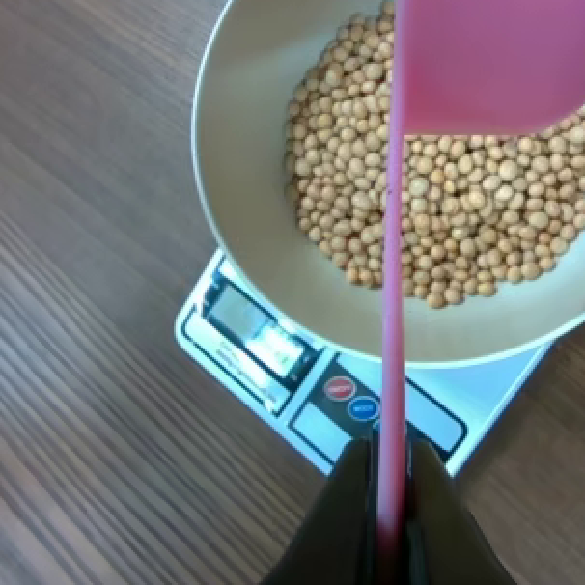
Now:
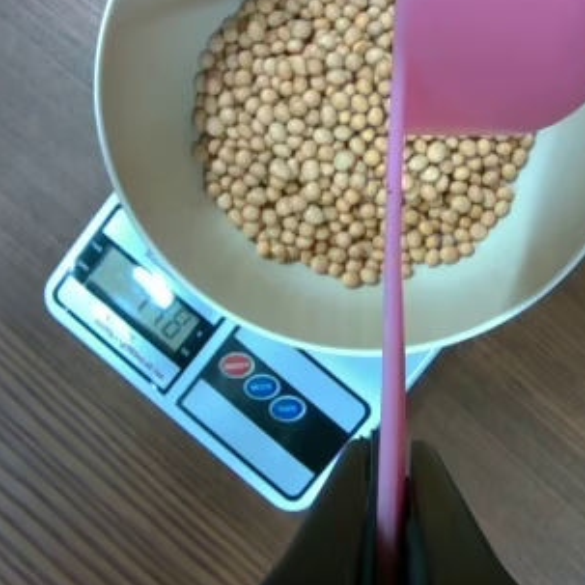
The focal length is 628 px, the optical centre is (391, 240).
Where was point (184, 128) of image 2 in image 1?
[277, 171]
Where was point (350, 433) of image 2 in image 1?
[449, 452]
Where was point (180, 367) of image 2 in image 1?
[290, 392]
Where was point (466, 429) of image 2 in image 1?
[571, 450]
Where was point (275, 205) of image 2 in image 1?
[359, 234]
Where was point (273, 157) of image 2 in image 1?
[355, 190]
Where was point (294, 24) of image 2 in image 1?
[367, 67]
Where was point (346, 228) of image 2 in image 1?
[428, 251]
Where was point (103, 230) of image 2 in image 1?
[219, 270]
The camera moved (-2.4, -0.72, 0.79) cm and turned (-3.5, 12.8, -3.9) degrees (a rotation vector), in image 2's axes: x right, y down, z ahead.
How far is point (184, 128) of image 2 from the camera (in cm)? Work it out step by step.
In image 1: (277, 171)
Lens distortion: small
Corrected for the turn = (277, 171) rotated by (3.5, -12.8, 3.9) degrees = (128, 112)
Shift in x = 128 − 184 = -56 px
Pixels from centre = 128 − 391 = -263 px
Depth = (focal length × move right − pixels from centre × move ahead) / shift = (628 × (-2.4) − (-263) × 0.79) / (-56) = (-1507.2 − (-207.77)) / (-56) = -1299.43 / (-56) = 23.2 cm
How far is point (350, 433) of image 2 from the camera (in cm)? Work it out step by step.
In image 1: (449, 452)
Lens distortion: small
Corrected for the turn = (449, 452) rotated by (3.5, -12.8, 3.9) degrees = (295, 410)
Shift in x = 295 − 350 = -55 px
Pixels from centre = 295 − 391 = -96 px
Depth = (focal length × move right − pixels from centre × move ahead) / shift = (628 × (-2.4) − (-96) × 0.79) / (-55) = (-1507.2 − (-75.84)) / (-55) = -1431.36 / (-55) = 26.0 cm
